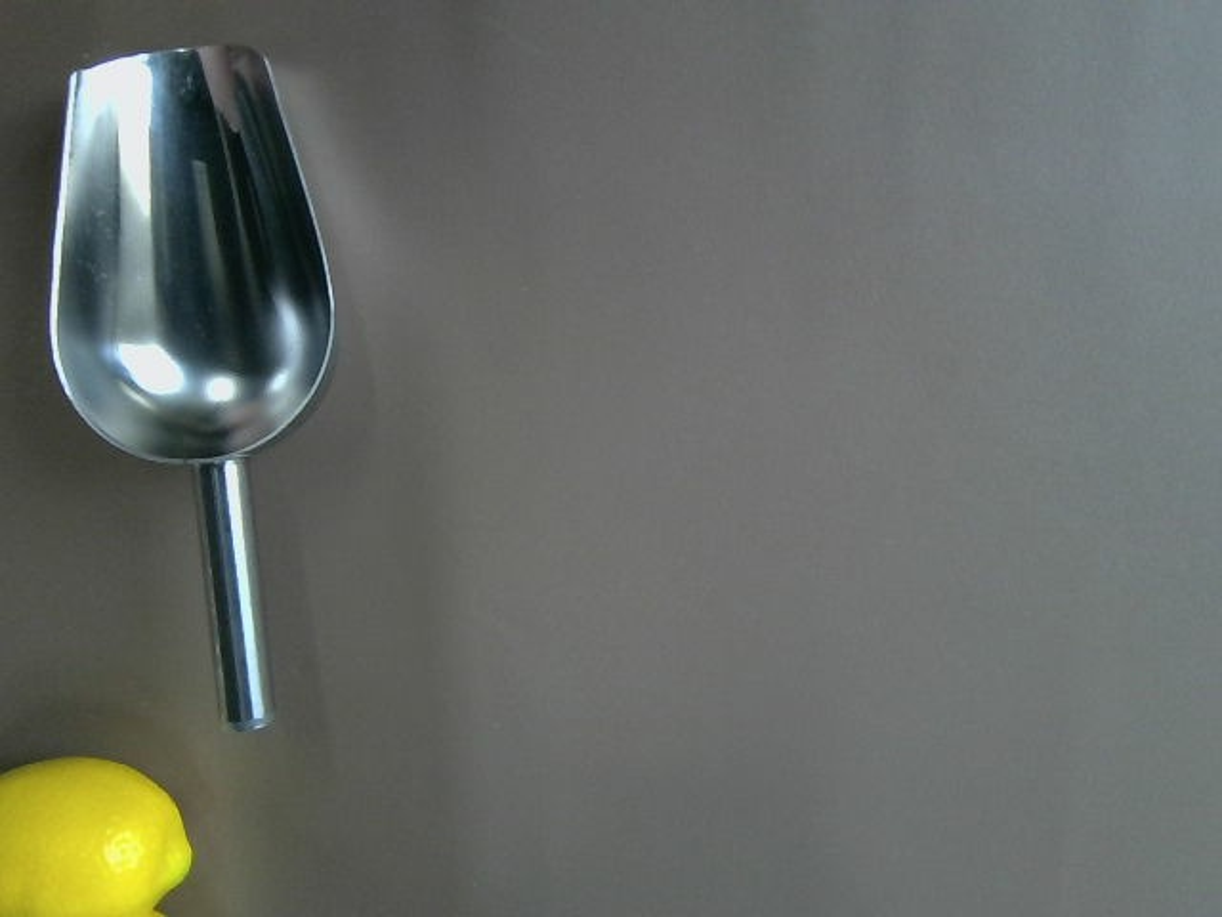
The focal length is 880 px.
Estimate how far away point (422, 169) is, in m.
0.328
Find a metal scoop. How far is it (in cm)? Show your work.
Pixel: (193, 314)
Opposite edges: (63, 387), (319, 387)
Size in the image = 319 - 63 = 256 px
Actual size ≈ 8.7 cm
Depth = focal length · actual size / size in the image = 880 · 8.7 / 256 = 29.9 cm
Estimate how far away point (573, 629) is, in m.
0.364
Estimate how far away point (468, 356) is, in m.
0.341
